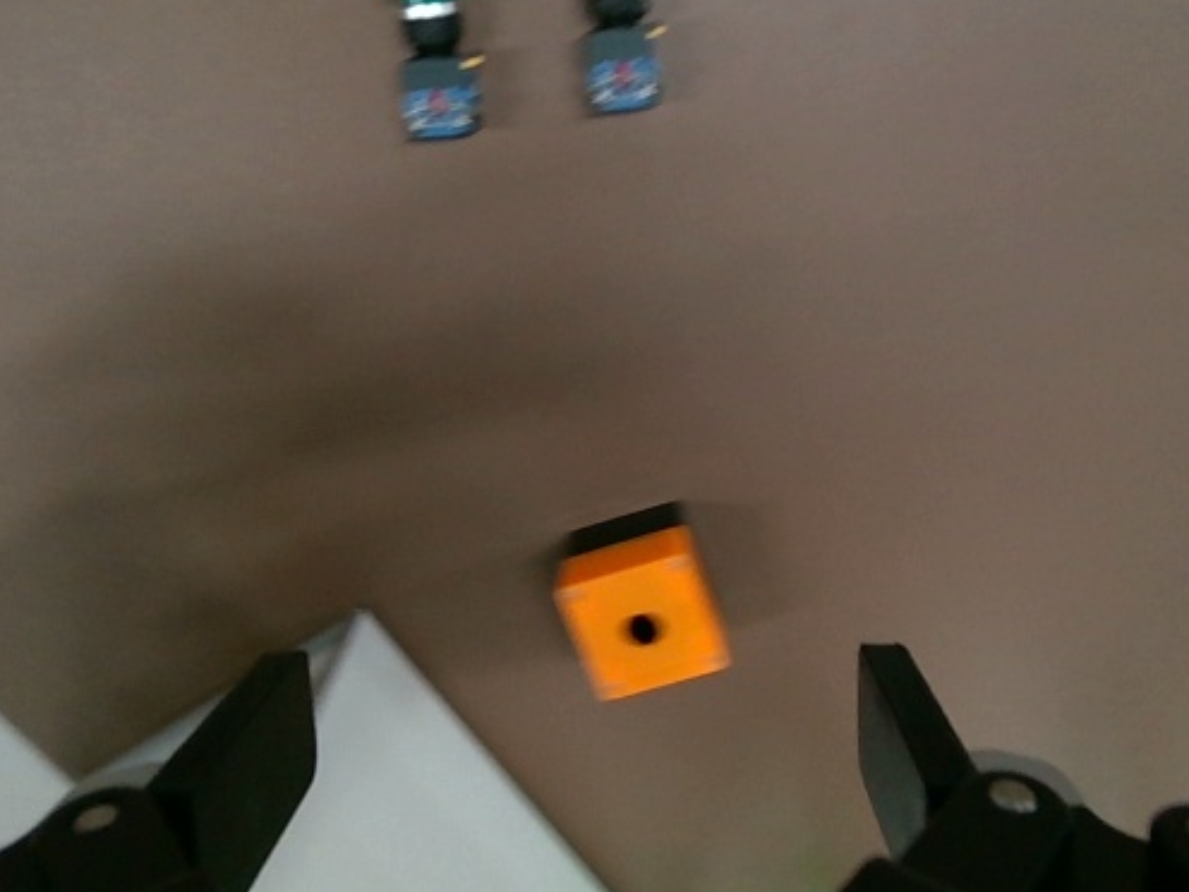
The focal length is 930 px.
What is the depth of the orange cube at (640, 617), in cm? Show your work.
Real size ≈ 9.8 cm
Endpoints: (608, 520), (663, 684)
Size in the image = √((663 - 608)² + (684 - 520)²) = 173 px
Depth = focal length · real size / size in the image = 930 · 9.8 / 173 = 52.7 cm
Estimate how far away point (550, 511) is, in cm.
56.3
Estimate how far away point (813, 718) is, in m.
0.606
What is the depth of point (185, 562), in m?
0.572
